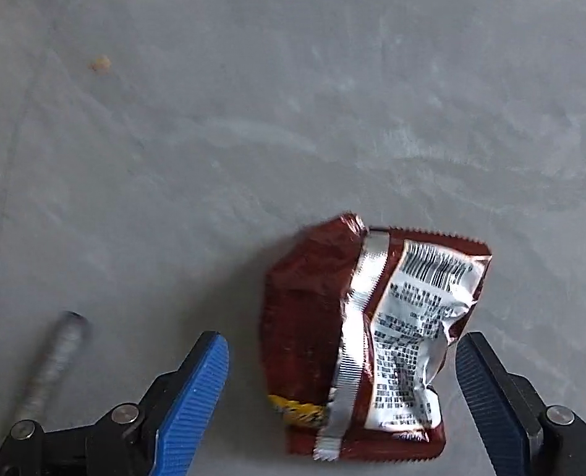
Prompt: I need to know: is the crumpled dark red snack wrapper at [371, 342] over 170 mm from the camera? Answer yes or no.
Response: No.

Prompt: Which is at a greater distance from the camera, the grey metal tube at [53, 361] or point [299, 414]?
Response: The grey metal tube at [53, 361].

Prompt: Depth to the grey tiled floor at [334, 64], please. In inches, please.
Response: Roughly 7.8 in.

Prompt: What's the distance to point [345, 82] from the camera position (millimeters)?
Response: Roughly 193 mm.

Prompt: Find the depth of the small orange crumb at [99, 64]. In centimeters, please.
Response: Roughly 22.7 cm.

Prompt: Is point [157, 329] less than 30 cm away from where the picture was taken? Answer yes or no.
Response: Yes.

